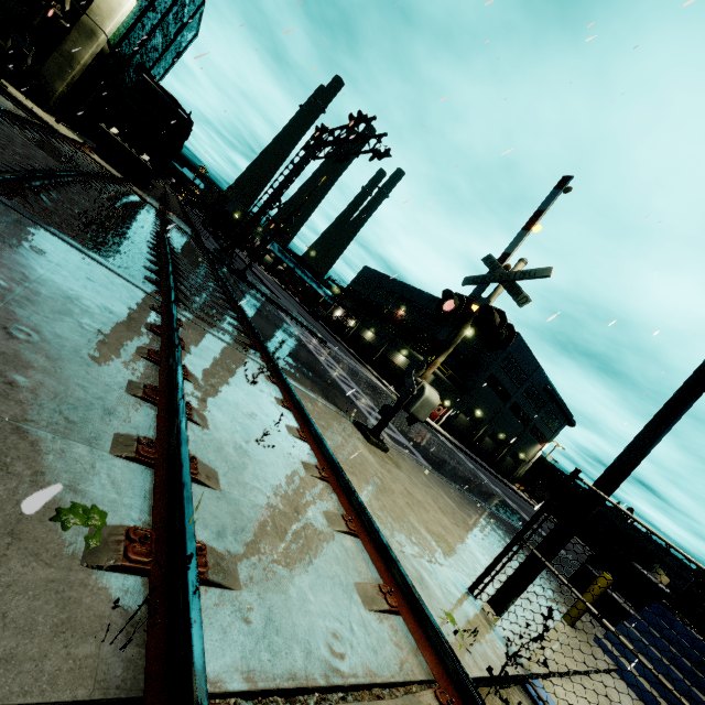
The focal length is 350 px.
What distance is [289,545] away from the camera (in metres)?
2.63

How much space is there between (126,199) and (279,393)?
13.0 m

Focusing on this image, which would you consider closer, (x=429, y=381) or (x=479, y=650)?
(x=479, y=650)

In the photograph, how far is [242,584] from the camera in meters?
2.03

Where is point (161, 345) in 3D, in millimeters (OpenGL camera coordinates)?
(-2133, 80, -3934)

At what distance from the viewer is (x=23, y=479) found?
1631mm

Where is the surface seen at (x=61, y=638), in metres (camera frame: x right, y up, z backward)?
(-1.04, -1.02, -1.26)

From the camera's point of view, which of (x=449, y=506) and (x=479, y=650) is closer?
(x=479, y=650)

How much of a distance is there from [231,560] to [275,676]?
63 cm

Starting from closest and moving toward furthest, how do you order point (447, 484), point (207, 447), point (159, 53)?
point (207, 447)
point (447, 484)
point (159, 53)

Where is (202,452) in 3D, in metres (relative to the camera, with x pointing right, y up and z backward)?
(-1.21, -0.80, -2.83)

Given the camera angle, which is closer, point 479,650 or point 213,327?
point 479,650

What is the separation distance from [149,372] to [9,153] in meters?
7.06

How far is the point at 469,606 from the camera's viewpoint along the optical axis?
4082 mm

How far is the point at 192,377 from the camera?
3846mm

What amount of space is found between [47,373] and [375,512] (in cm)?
362

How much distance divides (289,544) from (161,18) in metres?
34.3

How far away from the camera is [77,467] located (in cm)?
189

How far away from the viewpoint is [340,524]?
3420mm

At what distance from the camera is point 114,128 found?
18.4 meters

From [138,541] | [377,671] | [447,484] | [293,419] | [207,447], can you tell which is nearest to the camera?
[138,541]

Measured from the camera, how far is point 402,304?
60.6 m

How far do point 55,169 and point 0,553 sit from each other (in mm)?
10992
